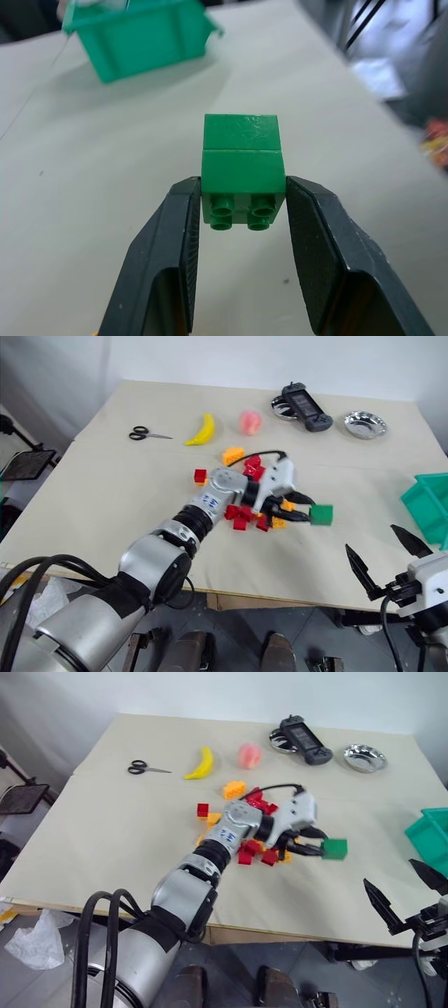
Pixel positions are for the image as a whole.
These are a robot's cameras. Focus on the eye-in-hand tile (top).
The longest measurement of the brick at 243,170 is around 4.3 cm.
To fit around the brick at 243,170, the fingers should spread 2.9 cm.
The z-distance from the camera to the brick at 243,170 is 9.7 cm.
